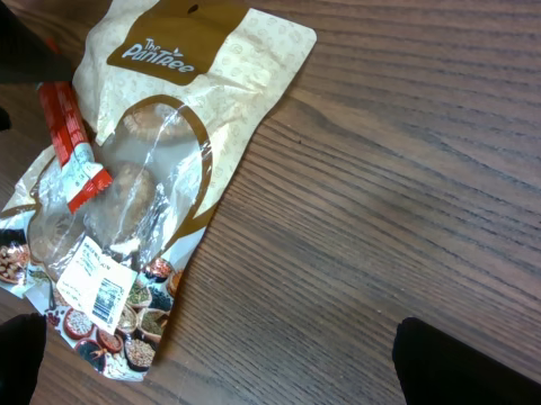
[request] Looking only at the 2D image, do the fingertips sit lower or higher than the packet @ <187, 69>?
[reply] Lower.
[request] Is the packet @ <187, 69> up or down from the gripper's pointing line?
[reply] Up.
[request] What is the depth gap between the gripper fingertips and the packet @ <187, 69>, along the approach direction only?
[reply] Approx. 5.6 in.
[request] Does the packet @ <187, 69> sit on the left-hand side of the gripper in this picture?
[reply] Yes.
